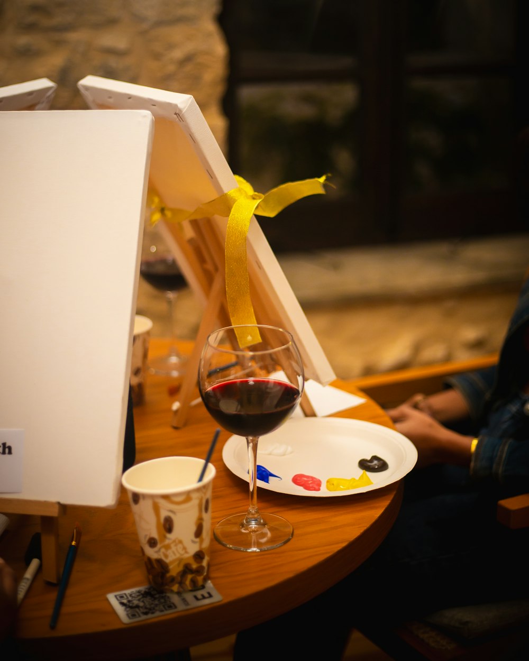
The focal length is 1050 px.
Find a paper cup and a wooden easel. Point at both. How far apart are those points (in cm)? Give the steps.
Paper cup: at (172, 520), depth ≈ 82.9 cm
Wooden easel: at (216, 295), depth ≈ 115.3 cm
Offset across the image ≈ 19.0 cm
Depth offset = 115.3 − 82.9 = 32.4 cm
Straight-line distance = √(offset across the image² + depth offset²) = √(19.0² + 32.4²) = 37.6 cm
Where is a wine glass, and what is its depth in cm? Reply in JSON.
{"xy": [252, 414], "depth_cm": 88.2}
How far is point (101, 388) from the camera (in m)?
0.85
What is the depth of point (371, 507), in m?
0.96
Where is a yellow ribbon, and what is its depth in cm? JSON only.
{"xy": [238, 234], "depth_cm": 99.1}
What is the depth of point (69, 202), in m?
0.89
